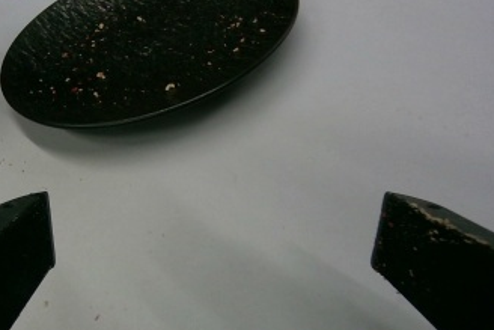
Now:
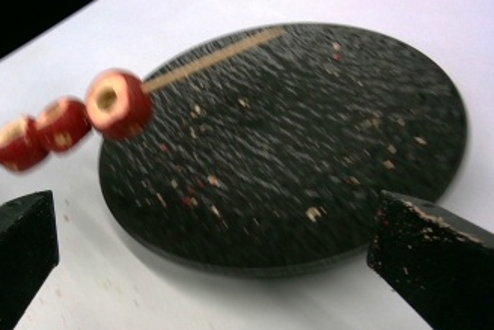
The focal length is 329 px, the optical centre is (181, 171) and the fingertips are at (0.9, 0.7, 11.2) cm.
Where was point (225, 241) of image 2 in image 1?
[95, 111]
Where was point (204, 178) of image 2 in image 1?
[93, 75]
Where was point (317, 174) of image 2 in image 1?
[183, 63]
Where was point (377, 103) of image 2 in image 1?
[243, 11]
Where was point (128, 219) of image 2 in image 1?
[19, 101]
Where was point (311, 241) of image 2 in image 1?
[160, 102]
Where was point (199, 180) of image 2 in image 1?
[89, 76]
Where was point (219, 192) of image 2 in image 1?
[102, 82]
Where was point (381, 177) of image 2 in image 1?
[229, 59]
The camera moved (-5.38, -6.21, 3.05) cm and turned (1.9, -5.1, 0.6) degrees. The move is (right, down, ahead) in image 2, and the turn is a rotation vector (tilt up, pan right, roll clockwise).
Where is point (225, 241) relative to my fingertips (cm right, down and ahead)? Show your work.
Same point in image 1: (95, 111)
Lens distortion: small
Without the rotation = (95, 111) rotated by (-1.9, 5.1, -0.6) degrees = (125, 124)
Disparity in y = 124 - 241 = -117 px
Pixels from centre = 124 - 171 = -47 px
Depth = (focal length * move down - pixels from centre * move ahead) / disparity = (329 * (-6.21) - (-47) * 3.05) / (-117) = (-2043.09 - (-143.35)) / (-117) = -1899.74 / (-117) = 16.2 cm
Right of the camera = (x - centre x) * depth / focal length = (225 - 181) * 16.2 / 329 = 2.2 cm
Down from the camera = (y - centre y) * depth / focal length = (241 - 171) * 16.2 / 329 = 3.4 cm
Offset = (right, down, depth) - fingertips = (2.2, 3.4, 16.2) - (0.9, 0.7, 11.2) = (1.3, 2.7, 5.0) cm
Would the fingertips close on that exact spot? no
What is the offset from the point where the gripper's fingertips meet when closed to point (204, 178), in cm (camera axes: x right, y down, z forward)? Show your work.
Same point in image 1: (93, 75)
Lens distortion: small
Without the rotation = (93, 75) rotated by (-1.9, 5.1, -0.6) degrees = (123, 89)
Disparity in y = 89 - 178 = -89 px
Pixels from centre = 89 - 171 = -82 px
Depth = (focal length * move down - pixels from centre * move ahead) / disparity = (329 * (-6.21) - (-82) * 3.05) / (-89) = (-2043.09 - (-250.1)) / (-89) = -1792.99 / (-89) = 20.1 cm
Right of the camera = (x - centre x) * depth / focal length = (204 - 181) * 20.1 / 329 = 1.4 cm
Down from the camera = (y - centre y) * depth / focal length = (178 - 171) * 20.1 / 329 = 0.4 cm
Offset = (right, down, depth) - fingertips = (1.4, 0.4, 20.1) - (0.9, 0.7, 11.2) = (0.5, -0.3, 8.9) cm
Would the fingertips close on that exact spot? no
